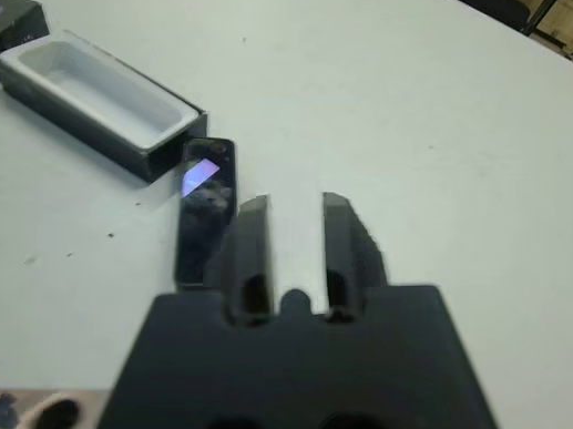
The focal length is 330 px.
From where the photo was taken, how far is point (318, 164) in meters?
0.216

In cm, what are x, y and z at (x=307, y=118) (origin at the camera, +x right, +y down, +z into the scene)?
(1.6, -7.1, 24.2)

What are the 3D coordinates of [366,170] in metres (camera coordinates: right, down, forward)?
(0.055, -0.030, 0.223)

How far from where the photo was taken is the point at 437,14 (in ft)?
1.479

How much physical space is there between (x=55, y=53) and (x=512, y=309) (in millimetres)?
298

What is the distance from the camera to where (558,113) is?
0.353 metres

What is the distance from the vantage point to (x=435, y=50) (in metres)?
0.374

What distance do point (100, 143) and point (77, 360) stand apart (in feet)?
0.336

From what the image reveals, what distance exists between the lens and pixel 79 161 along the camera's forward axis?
17.3cm

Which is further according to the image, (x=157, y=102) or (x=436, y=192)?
(x=436, y=192)

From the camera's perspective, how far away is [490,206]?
0.757ft

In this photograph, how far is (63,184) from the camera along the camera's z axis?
0.163 metres

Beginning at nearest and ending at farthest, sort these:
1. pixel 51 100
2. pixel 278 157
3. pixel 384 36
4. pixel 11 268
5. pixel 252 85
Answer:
pixel 11 268 → pixel 51 100 → pixel 278 157 → pixel 252 85 → pixel 384 36

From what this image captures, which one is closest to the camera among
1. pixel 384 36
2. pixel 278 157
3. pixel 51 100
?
pixel 51 100

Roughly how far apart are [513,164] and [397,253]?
16.7 cm

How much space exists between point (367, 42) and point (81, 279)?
33.7 cm

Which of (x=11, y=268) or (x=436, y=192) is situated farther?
(x=436, y=192)

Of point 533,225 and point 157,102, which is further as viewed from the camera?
point 533,225

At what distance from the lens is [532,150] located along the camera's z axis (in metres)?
0.293

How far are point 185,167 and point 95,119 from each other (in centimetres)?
4.7

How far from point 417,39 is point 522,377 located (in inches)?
14.41

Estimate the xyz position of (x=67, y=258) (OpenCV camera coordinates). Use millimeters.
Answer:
(-92, 19, 143)

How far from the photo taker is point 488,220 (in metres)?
0.221
